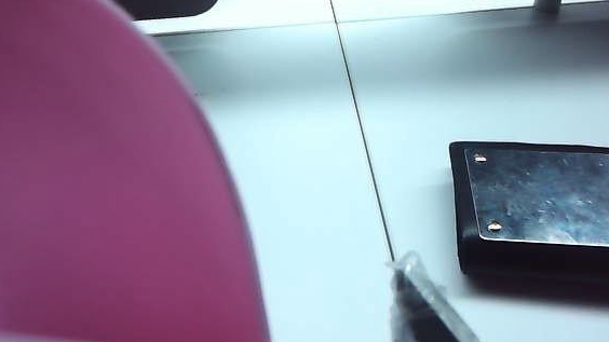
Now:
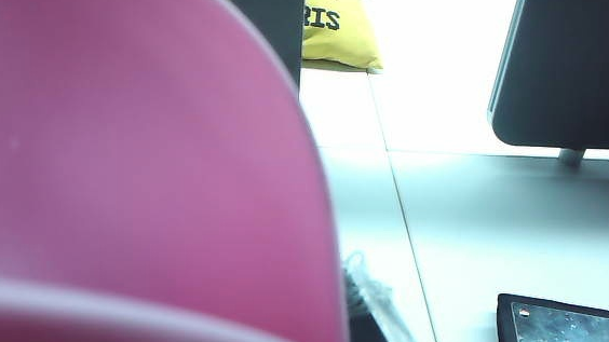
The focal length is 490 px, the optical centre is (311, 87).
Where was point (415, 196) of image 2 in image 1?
[365, 63]
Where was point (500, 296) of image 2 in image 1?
[451, 145]
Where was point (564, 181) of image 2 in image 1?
[541, 29]
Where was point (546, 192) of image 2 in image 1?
[518, 41]
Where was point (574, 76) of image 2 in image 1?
out of view
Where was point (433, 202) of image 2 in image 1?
[386, 66]
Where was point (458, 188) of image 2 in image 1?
[416, 49]
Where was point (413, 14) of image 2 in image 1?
out of view
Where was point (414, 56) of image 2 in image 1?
out of view
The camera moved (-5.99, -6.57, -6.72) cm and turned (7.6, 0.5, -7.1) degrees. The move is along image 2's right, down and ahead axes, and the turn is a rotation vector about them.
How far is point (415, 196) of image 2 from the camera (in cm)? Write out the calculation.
In image 1: (365, 63)
Lens distortion: small
Corrected for the turn = (365, 63) rotated by (-7.6, -0.5, 7.1) degrees = (359, 135)
Shift in y = 135 - 196 = -61 px
Pixels from centre = 135 - 87 = 48 px
Depth = (focal length * move down - pixels from centre * move ahead) / shift = (490 * (-6.57) - 48 * (-6.72)) / (-61) = (-3219.3 - (-322.56)) / (-61) = -2896.74 / (-61) = 47.5 cm
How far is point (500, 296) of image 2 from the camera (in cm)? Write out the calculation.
In image 1: (451, 145)
Lens distortion: small
Corrected for the turn = (451, 145) rotated by (-7.6, -0.5, 7.1) degrees = (438, 229)
Shift in y = 229 - 296 = -67 px
Pixels from centre = 229 - 87 = 142 px
Depth = (focal length * move down - pixels from centre * move ahead) / shift = (490 * (-6.57) - 142 * (-6.72)) / (-67) = (-3219.3 - (-954.24)) / (-67) = -2265.06 / (-67) = 33.8 cm
